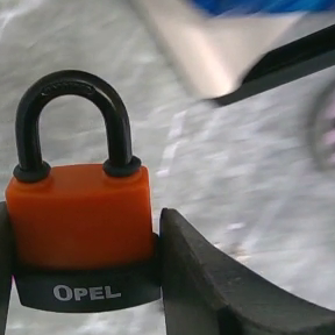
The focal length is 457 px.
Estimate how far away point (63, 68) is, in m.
0.258
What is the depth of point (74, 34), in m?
0.255
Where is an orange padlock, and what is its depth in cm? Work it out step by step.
Position in the image: (80, 217)
Edges: (65, 71), (89, 312)
Size in the image = sqrt((89 - 65)^2 + (312 - 71)^2) = 242 px
Actual size: about 7.1 cm
Distance = focal length * actual size / size in the image = 457 * 7.1 / 242 = 13.4 cm
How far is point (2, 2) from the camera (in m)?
0.233
